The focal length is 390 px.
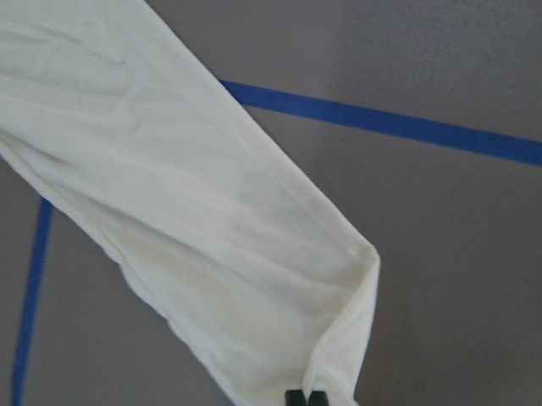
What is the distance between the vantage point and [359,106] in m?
0.183

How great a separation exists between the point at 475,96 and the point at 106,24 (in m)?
0.191

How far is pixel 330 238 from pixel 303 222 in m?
0.015

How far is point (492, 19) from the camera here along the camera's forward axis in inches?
6.61

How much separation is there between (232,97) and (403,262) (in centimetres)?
11.5

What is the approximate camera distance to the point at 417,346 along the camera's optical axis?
180 mm

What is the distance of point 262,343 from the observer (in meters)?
0.194

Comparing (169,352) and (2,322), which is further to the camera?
(2,322)

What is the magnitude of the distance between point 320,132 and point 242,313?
3.86 inches

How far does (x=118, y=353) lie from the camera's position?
218mm

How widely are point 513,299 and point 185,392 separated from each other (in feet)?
0.547

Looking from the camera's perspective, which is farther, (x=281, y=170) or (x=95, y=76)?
(x=95, y=76)

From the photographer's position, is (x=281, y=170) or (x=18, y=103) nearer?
(x=281, y=170)

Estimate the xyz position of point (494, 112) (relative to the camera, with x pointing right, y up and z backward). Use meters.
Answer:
(0.096, 0.039, -0.169)

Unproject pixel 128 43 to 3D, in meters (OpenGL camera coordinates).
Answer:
(-0.077, 0.085, -0.211)

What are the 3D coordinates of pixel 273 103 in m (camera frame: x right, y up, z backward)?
(0.001, 0.048, -0.192)

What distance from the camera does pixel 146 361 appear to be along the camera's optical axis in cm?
21.4

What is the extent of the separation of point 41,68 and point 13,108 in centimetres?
3.0

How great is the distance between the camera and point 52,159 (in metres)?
0.225

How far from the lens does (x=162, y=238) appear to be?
0.209 m

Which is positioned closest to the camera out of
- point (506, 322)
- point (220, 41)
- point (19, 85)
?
point (506, 322)

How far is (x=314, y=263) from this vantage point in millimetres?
189

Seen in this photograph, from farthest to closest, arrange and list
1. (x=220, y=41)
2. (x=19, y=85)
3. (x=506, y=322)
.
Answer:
(x=19, y=85)
(x=220, y=41)
(x=506, y=322)
